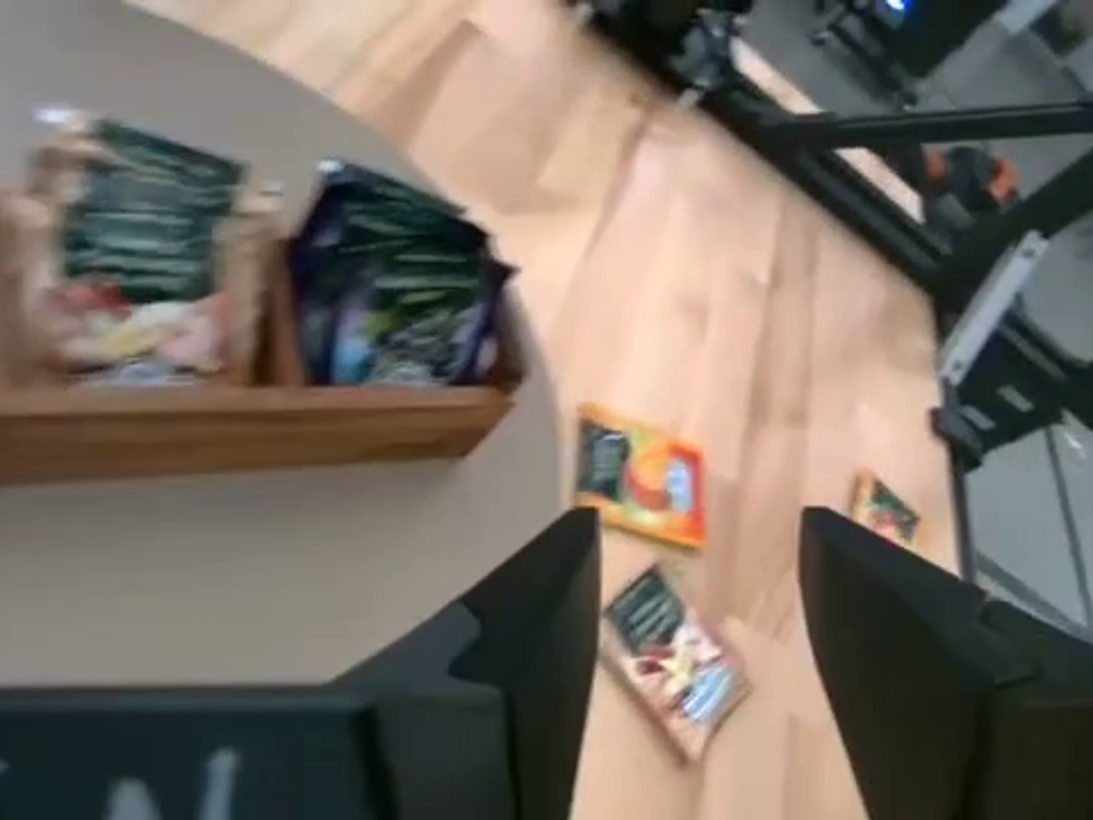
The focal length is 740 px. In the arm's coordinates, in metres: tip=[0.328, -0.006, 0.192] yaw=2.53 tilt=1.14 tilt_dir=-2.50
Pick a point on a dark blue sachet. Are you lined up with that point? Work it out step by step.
Dark blue sachet: pixel (395, 288)
Where the gripper would land if lowered vertically: (327, 800)
Error right in the image: about -0.036 m (measured parallel to the ground, though from here the point appears right of the landing spot)
Error up in the image: about 0.153 m
Image right, in the arm's axes = (cos(yaw), sin(yaw)) = (cos(2.53), sin(2.53)) = (-0.819, 0.574)
Image up, in the arm's axes = (-sin(yaw), cos(yaw)) = (-0.574, -0.819)
Move = error right * image right + error up * image up = -0.036 * (-0.819, 0.574) + 0.153 * (-0.574, -0.819) = (-0.058, -0.146) m
Target = tip + move = (0.328, -0.006) + (-0.058, -0.146) = (0.270, -0.152) m
Length of the move = sqrt((-0.058)^2 + (-0.146)^2) = 0.157 m
Lined up (within 0.02 m)? 0.157 >= 0.02, so no
